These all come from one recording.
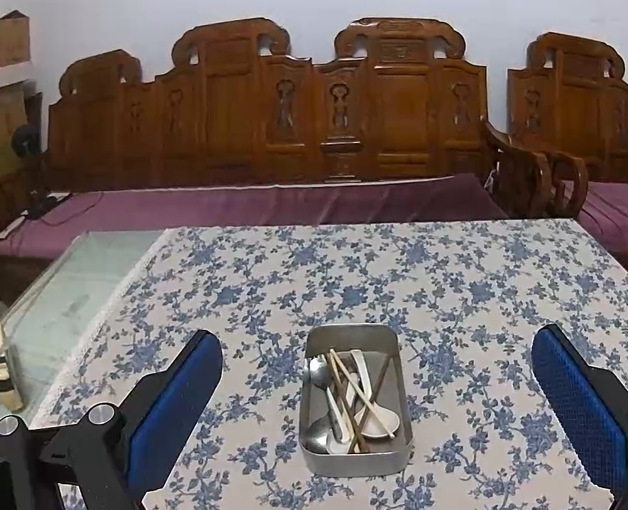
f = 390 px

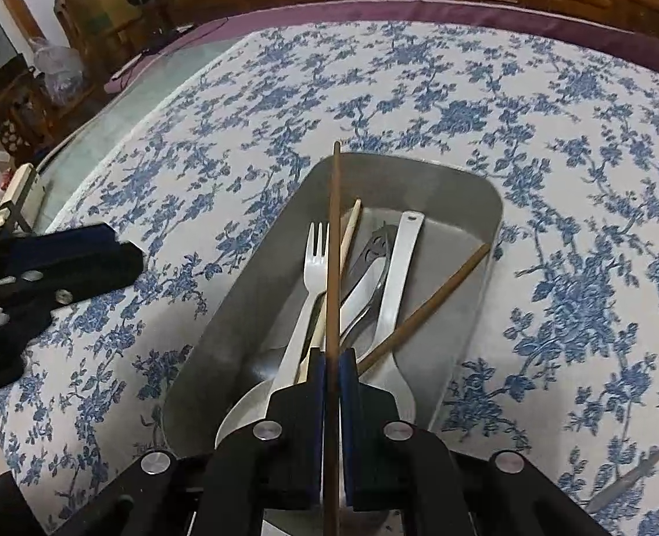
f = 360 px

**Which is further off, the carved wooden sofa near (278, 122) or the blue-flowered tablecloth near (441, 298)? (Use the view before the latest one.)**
carved wooden sofa

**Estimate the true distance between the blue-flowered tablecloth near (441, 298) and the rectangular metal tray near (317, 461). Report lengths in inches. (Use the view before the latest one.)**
15.2

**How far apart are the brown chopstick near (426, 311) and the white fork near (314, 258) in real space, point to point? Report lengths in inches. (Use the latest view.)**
3.2

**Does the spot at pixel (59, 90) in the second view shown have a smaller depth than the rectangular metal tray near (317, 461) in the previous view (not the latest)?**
No.

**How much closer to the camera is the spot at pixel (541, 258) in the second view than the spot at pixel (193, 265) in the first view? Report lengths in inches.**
23.4

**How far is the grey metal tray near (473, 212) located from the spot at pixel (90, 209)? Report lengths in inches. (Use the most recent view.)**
17.5

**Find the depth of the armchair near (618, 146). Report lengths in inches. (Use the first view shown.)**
50.8

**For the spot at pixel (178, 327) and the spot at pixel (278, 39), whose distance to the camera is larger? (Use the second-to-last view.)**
spot at pixel (278, 39)

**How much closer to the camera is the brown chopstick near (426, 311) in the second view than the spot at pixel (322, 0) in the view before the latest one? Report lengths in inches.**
43.2

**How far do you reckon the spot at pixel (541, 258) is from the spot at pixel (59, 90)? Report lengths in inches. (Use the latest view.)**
75.5

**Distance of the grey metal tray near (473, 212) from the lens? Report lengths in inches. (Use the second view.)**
8.4

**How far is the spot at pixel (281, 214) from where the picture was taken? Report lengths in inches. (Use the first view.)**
49.8

